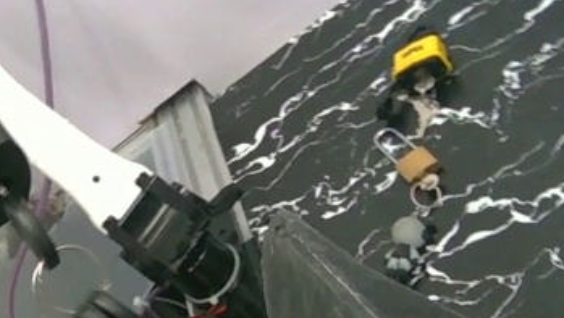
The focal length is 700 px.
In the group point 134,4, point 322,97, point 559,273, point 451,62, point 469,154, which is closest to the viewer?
point 559,273

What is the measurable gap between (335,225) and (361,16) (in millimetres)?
275

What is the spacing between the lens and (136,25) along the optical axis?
2.791 feet

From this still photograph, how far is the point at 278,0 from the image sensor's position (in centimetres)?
87.5

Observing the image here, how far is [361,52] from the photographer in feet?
2.57

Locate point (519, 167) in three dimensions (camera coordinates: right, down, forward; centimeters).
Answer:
(18.0, 0.5, 59.7)

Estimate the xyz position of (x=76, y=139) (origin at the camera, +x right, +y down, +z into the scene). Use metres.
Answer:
(-0.171, -0.016, 0.568)

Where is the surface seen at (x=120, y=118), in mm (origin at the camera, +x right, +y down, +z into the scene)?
(-218, -54, 927)

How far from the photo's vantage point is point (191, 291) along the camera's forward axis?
634mm

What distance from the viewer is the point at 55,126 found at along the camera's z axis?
1.844 feet

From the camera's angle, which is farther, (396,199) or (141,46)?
(141,46)

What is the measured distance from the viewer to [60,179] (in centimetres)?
56.0

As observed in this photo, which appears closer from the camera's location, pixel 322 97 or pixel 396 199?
pixel 396 199

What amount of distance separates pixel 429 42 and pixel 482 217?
185mm

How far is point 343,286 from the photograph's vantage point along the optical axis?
10.4cm

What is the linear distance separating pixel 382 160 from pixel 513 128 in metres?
0.11

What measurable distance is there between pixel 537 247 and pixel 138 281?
0.40 meters

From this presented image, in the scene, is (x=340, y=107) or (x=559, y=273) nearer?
(x=559, y=273)

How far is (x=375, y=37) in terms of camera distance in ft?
2.57

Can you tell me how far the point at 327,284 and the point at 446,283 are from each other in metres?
0.49

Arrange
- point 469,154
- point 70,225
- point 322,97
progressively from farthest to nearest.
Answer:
point 70,225
point 322,97
point 469,154

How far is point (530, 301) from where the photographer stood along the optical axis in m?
0.53
